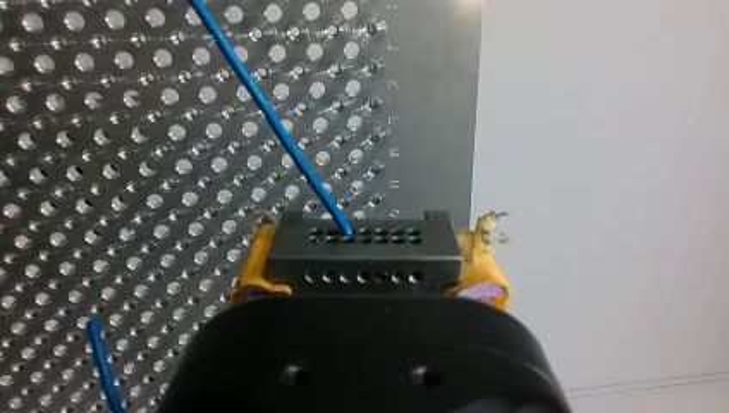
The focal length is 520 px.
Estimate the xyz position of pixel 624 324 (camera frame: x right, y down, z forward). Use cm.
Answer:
(25.1, 10.0, 50.5)

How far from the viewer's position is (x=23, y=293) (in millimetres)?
332

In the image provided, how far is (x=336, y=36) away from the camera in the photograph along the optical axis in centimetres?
28.6

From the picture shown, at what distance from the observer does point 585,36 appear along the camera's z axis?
375mm

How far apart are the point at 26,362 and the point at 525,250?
15.33 inches

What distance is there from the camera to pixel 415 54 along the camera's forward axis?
11.58 inches

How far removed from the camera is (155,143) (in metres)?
0.30

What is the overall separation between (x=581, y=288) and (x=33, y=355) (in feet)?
1.45

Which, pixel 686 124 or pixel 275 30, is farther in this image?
pixel 686 124

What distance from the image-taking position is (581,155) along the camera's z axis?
41.8 centimetres

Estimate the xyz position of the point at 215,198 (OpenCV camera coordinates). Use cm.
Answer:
(-9.3, -1.4, 31.8)

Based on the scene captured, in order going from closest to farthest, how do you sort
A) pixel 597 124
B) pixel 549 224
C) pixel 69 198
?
pixel 69 198
pixel 597 124
pixel 549 224

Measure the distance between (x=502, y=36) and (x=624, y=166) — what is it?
0.506 ft

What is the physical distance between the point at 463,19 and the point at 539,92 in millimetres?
129

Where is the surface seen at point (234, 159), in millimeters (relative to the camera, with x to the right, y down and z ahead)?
(-79, -37, 309)

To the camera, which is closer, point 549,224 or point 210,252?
point 210,252

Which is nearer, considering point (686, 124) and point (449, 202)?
point (449, 202)

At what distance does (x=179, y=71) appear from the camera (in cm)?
28.5

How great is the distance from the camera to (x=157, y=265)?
333mm

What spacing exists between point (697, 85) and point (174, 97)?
0.38m

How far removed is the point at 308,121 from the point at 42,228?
17.5 cm

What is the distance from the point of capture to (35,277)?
1.078 feet

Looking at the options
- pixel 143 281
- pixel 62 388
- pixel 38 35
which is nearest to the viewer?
pixel 38 35
